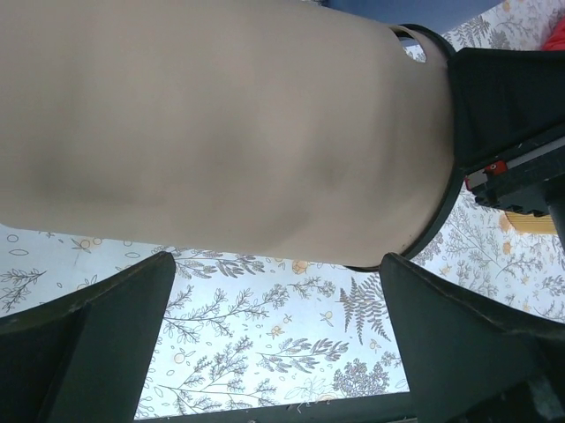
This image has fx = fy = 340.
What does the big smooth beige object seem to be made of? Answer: It seems to be made of smooth plastic.
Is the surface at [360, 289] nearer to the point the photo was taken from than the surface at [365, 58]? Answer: no
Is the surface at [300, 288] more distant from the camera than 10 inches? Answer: yes
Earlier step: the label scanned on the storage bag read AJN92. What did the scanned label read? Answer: The scanned label read AJN92.
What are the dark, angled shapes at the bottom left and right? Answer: They are the gripper's fingers.
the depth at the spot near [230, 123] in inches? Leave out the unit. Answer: 5.9
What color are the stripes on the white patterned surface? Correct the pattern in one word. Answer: Botanical
